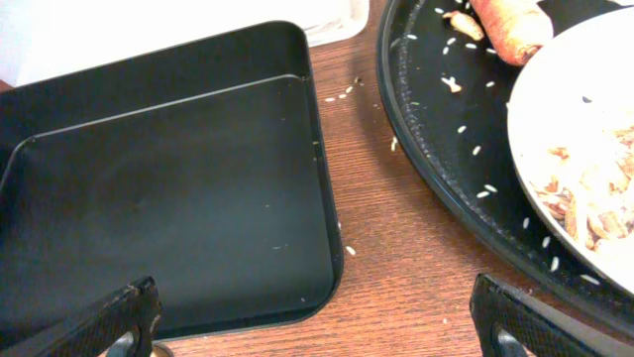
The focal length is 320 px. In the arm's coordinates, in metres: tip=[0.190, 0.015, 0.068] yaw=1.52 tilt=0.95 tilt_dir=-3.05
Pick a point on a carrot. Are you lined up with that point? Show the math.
Carrot: at (510, 29)
Going straight down, the gripper lands at: (344, 315)
Gap right in the picture: about 0.107 m
Gap up in the picture: about 0.156 m
Picture right, in the arm's axes = (cos(yaw), sin(yaw)) = (cos(1.52), sin(1.52)) = (0.051, 0.999)
Picture up, in the arm's axes = (-sin(yaw), cos(yaw)) = (-0.999, 0.051)
Move = gap right * picture right + gap up * picture up = 0.107 * (0.051, 0.999) + 0.156 * (-0.999, 0.051) = (-0.150, 0.115) m
Target = tip + move = (0.190, 0.015) + (-0.150, 0.115) = (0.040, 0.130) m
Distance to move = sqrt((-0.150)^2 + 0.115^2) = 0.189 m
Lined up (within 0.02 m)? 0.189 >= 0.02, so no
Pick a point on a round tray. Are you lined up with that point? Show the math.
Round tray: at (447, 149)
Going straight down, the gripper lands at: (344, 315)
Gap right in the picture: about 0.063 m
Gap up in the picture: about 0.090 m
Picture right, in the arm's axes = (cos(yaw), sin(yaw)) = (cos(1.52), sin(1.52)) = (0.051, 0.999)
Picture up, in the arm's axes = (-sin(yaw), cos(yaw)) = (-0.999, 0.051)
Move = gap right * picture right + gap up * picture up = 0.063 * (0.051, 0.999) + 0.090 * (-0.999, 0.051) = (-0.087, 0.068) m
Target = tip + move = (0.190, 0.015) + (-0.087, 0.068) = (0.103, 0.083) m
Distance to move = sqrt((-0.087)^2 + 0.068^2) = 0.110 m
Lined up (within 0.02 m)? 0.110 >= 0.02, so no
